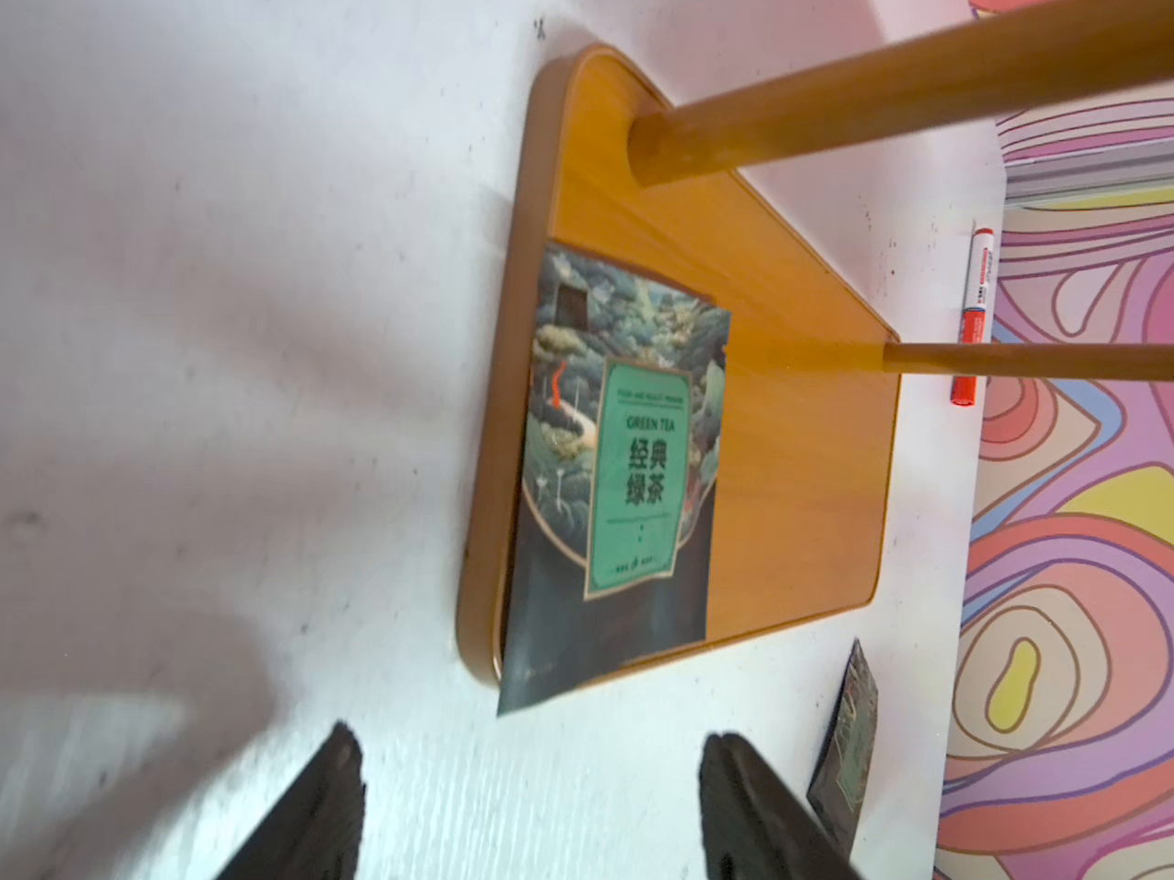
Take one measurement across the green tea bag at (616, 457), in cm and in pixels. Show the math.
Real size ≈ 9.1 cm
Edge pixels: (600, 677), (631, 270)
Apparent size = sqrt((631 - 600)^2 + (677 - 270)^2) = 408 px
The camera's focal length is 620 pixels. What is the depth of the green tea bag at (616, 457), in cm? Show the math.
Depth = focal length * real size / apparent size = 620 * 9.1 / 408 = 13.8 cm
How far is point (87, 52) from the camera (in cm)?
7.7
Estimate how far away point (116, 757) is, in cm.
8.5
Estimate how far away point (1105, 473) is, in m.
0.627
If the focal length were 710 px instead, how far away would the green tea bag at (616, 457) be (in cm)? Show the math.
Depth = focal length * real size / apparent size = 710 * 9.1 / 408 = 15.8 cm
